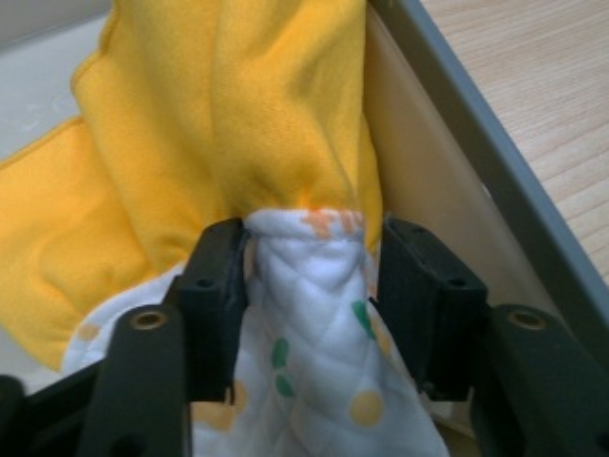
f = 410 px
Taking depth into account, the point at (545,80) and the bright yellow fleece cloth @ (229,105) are 0.187 m apart.
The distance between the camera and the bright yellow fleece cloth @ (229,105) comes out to 0.082 m.
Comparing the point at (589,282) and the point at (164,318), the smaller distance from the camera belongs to the point at (164,318).
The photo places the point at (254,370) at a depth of 0.104 m.
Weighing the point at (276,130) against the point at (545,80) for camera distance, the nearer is the point at (276,130).
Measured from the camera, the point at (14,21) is 0.186 m away.
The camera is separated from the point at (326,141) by 0.086 m.
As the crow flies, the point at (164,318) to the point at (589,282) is 0.084 m.
